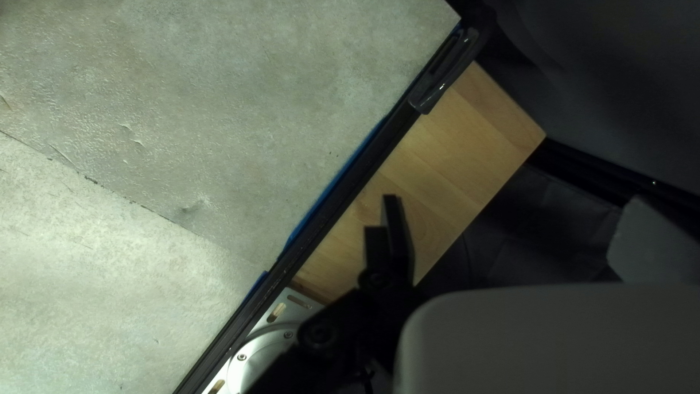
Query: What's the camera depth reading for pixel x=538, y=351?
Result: Approximately 7 cm
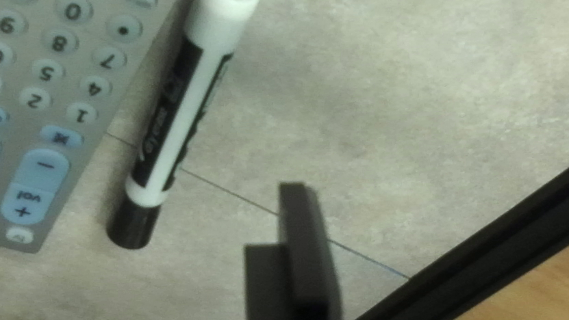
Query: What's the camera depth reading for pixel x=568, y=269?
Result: Approximately 36 cm
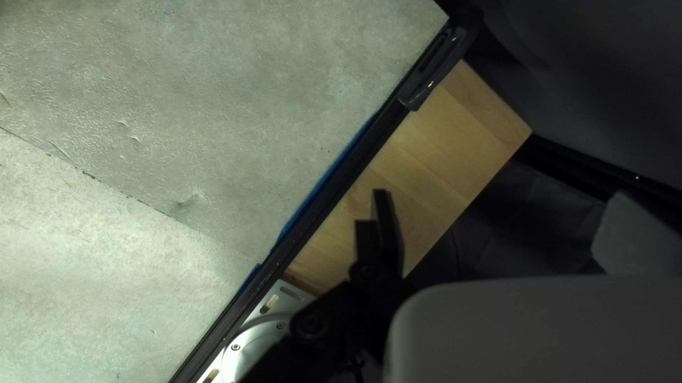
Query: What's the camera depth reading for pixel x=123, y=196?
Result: Approximately 35 cm
